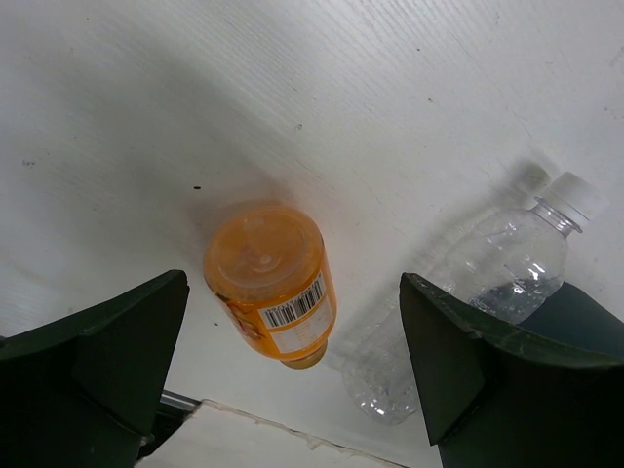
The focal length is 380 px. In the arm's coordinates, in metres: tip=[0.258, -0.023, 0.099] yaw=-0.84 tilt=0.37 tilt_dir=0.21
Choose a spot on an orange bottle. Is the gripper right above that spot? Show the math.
Orange bottle: at (265, 260)
Going straight down, the gripper lands at: (268, 184)
Gap right in the image ≈ -0.007 m
Gap up in the image ≈ -0.017 m
Image right, in the arm's axes = (cos(yaw), sin(yaw)) = (cos(-0.84), sin(-0.84)) = (0.667, -0.745)
Image up, in the arm's axes = (-sin(yaw), cos(yaw)) = (0.745, 0.667)
Move = gap right * image right + gap up * image up = -0.007 * (0.667, -0.745) + (-0.017) * (0.745, 0.667) = (-0.017, -0.006) m
New position = tip + move = (0.258, -0.023) + (-0.017, -0.006) = (0.241, -0.029) m
Distance to move = sqrt((-0.017)^2 + (-0.006)^2) = 0.018 m
Lined up (within 0.02 m)? 0.018 < 0.02, so yes
